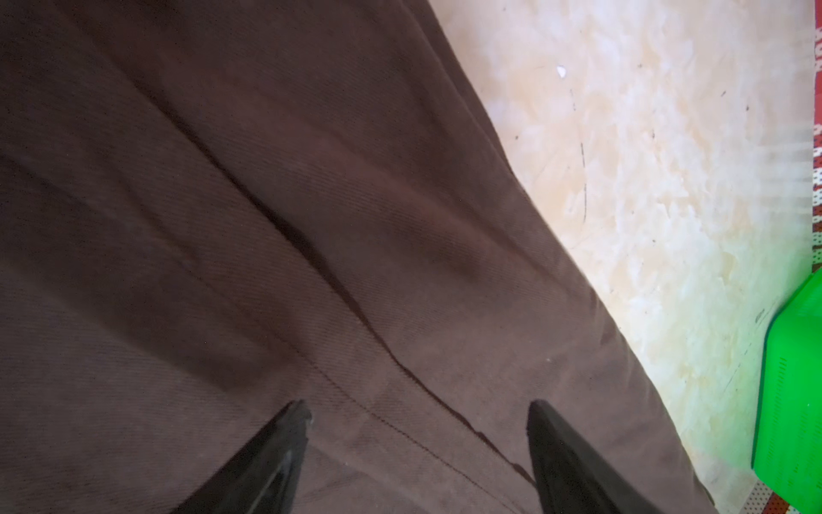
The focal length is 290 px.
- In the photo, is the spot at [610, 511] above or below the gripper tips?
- Below
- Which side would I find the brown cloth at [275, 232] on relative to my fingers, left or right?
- Left
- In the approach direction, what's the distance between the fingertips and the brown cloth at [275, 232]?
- 3.8 centimeters
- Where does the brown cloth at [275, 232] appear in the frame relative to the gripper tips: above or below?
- Above
